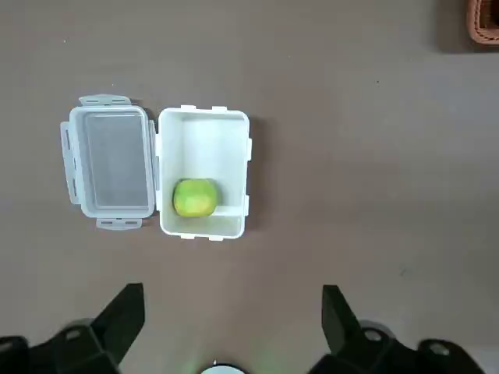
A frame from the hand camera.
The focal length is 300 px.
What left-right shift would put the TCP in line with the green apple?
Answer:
Left: 0.10 m.
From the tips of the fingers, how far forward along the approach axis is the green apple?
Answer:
Approx. 0.38 m.
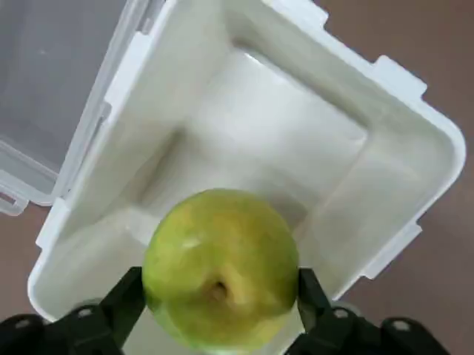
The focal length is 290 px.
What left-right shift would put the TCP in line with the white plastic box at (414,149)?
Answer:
Right: 0.10 m.
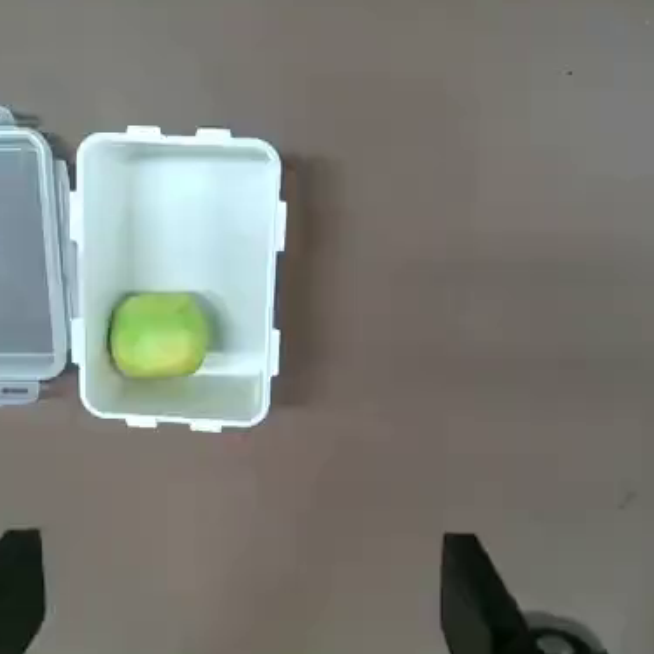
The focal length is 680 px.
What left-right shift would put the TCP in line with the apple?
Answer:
Left: 0.10 m.
